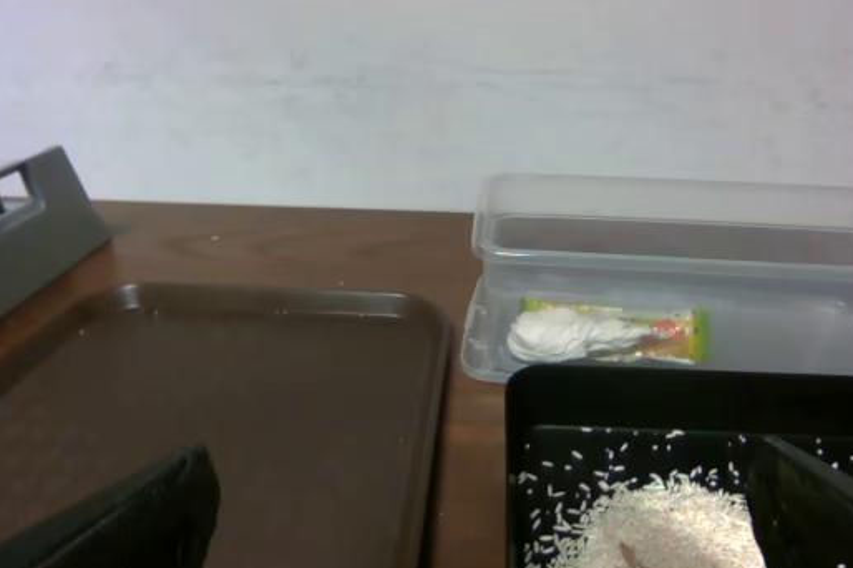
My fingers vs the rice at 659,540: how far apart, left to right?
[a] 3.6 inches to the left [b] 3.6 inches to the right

b

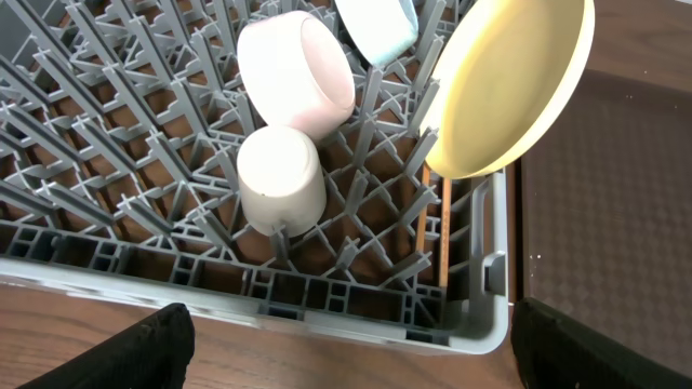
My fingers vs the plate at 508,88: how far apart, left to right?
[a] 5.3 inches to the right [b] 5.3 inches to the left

a

